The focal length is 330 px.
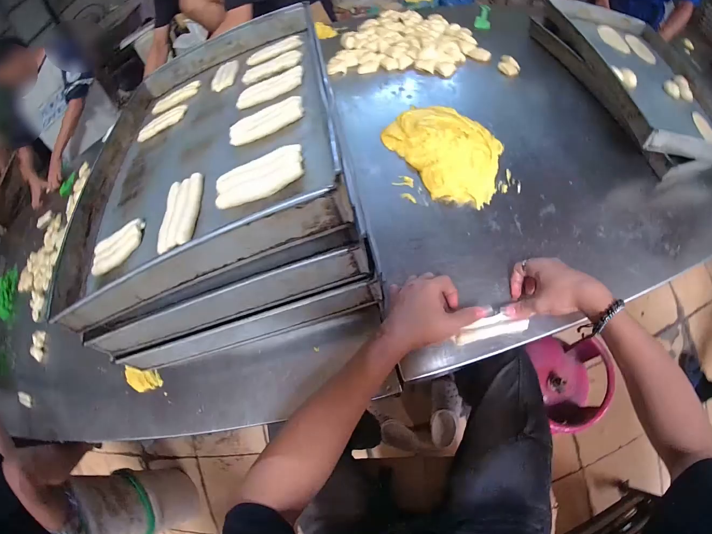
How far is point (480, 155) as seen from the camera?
49.6 cm

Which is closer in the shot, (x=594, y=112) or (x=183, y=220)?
(x=183, y=220)

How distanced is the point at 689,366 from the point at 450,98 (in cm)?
156.9

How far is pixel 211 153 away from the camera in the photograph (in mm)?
409

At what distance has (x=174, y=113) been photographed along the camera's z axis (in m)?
0.507

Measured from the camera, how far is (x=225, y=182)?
13.11 inches

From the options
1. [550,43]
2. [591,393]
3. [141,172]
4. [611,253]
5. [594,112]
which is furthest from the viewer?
[591,393]

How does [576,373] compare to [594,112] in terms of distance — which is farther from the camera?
[576,373]

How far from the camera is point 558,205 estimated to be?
0.457 m

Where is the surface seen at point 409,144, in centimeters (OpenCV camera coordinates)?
(8.5, -20.8, 52.7)

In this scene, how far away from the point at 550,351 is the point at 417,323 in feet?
1.920

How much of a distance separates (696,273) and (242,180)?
2.166 meters

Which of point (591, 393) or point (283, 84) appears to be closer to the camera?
point (283, 84)

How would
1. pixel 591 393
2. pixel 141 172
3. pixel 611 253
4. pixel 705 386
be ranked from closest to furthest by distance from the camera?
pixel 611 253 → pixel 141 172 → pixel 591 393 → pixel 705 386

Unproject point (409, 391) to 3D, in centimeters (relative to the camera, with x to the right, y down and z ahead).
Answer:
(18.8, 46.0, 115.0)

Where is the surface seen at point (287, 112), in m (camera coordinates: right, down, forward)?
(-0.091, -0.191, 0.373)

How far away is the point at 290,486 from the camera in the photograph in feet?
0.774

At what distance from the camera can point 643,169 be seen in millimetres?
454

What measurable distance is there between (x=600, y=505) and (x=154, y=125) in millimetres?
1838

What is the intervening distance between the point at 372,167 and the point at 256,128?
219 millimetres

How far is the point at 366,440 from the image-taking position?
842 millimetres

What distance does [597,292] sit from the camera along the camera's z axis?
0.293m

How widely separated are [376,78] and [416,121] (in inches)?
8.26
